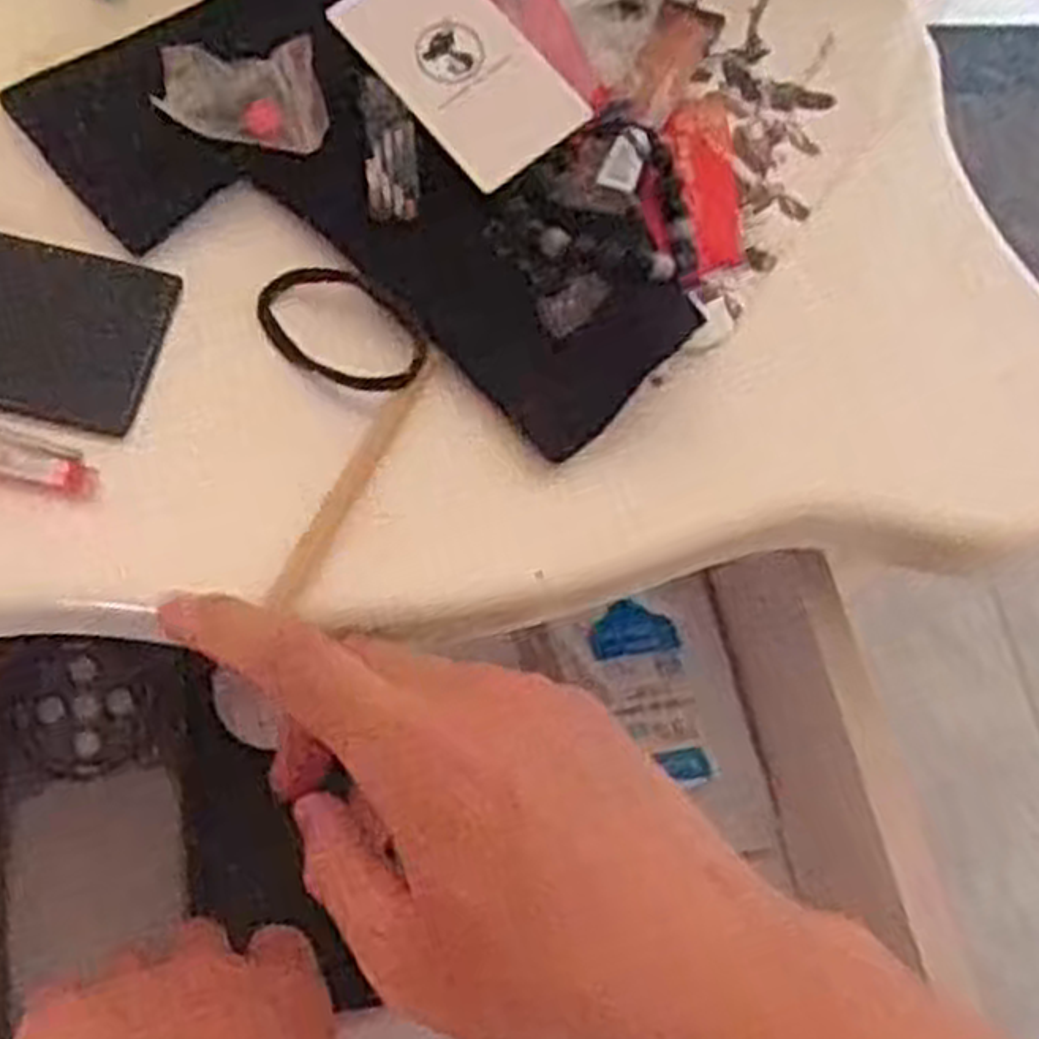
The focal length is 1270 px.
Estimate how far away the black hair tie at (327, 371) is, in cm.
43.6
